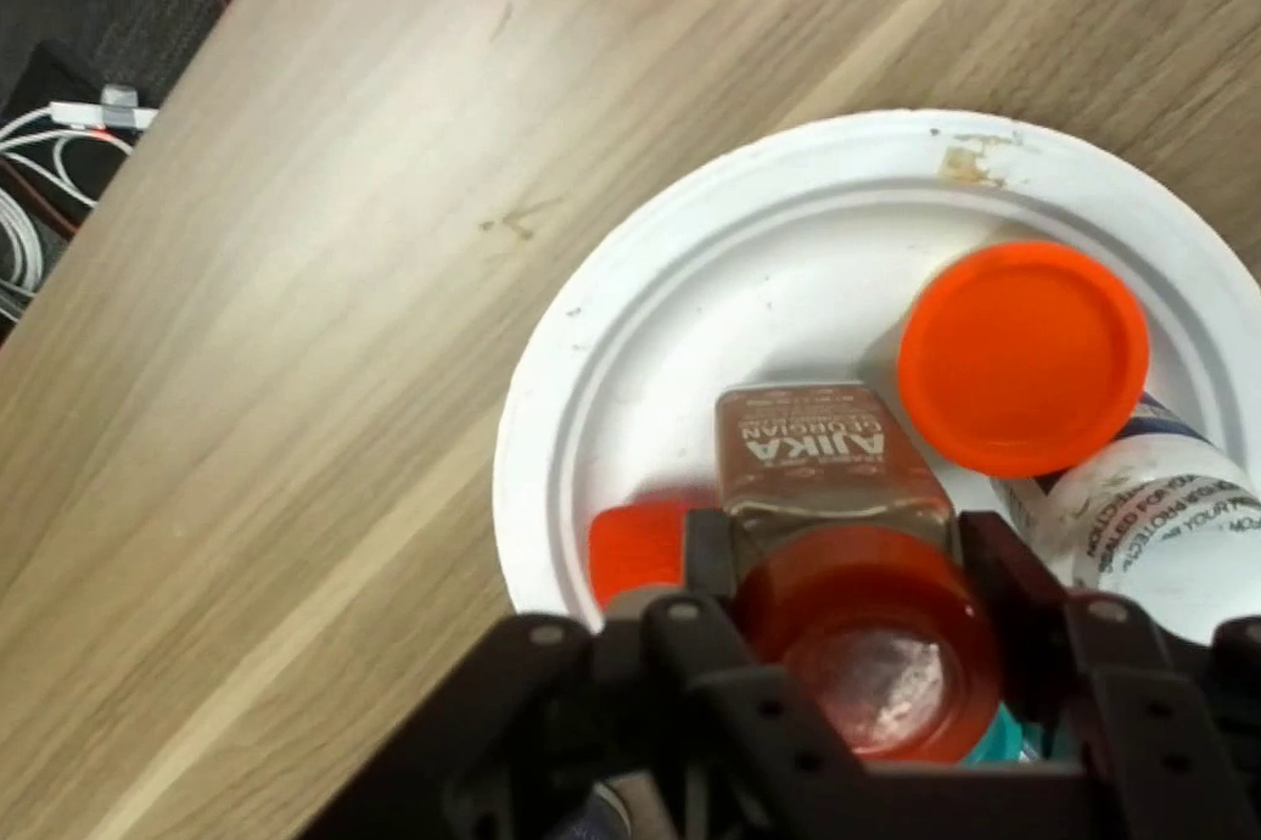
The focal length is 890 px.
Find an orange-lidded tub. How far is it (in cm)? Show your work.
Position in the image: (1024, 358)
Opposite edges: (901, 334), (1143, 385)
Apparent size = √((1143 − 901)² + (385 − 334)²) = 247 px
Actual size ≈ 5.0 cm
Distance = focal length × actual size / apparent size = 890 × 5.0 / 247 = 18.0 cm
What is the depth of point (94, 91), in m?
1.29
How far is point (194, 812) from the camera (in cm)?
33.6
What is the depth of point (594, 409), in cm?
24.7
